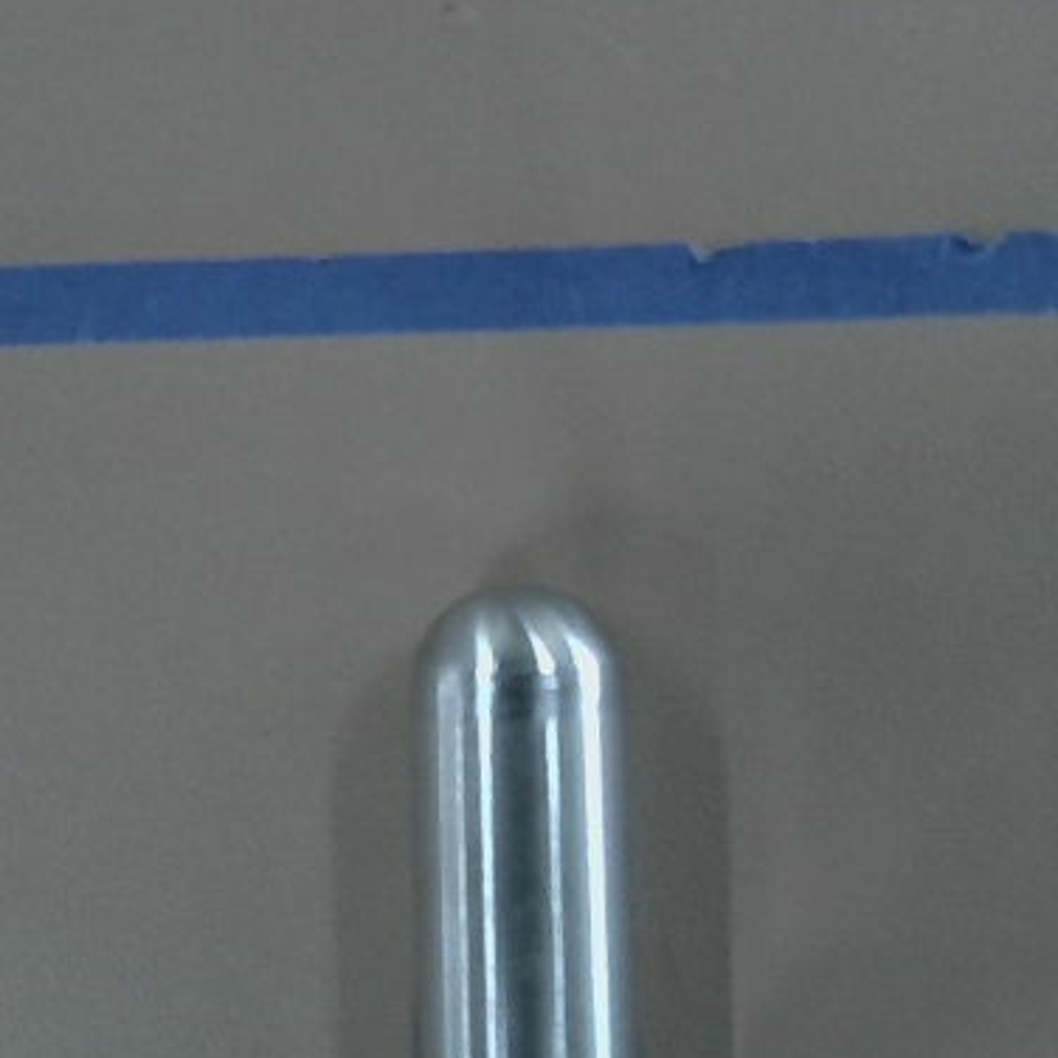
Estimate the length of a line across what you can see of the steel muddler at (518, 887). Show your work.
Actual size ≈ 2.4 cm
Endpoints: (428, 890), (624, 884)
Size in the image = √((624 - 428)² + (890 - 884)²) = 196 px
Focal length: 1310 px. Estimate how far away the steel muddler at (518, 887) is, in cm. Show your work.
Depth = focal length × actual size / size in the image = 1310 × 2.4 / 196 = 16.0 cm
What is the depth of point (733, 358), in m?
0.160
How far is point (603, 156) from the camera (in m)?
0.160
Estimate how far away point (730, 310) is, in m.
0.160
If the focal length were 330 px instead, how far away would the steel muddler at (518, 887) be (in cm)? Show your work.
Depth = focal length × actual size / size in the image = 330 × 2.4 / 196 = 4.0 cm
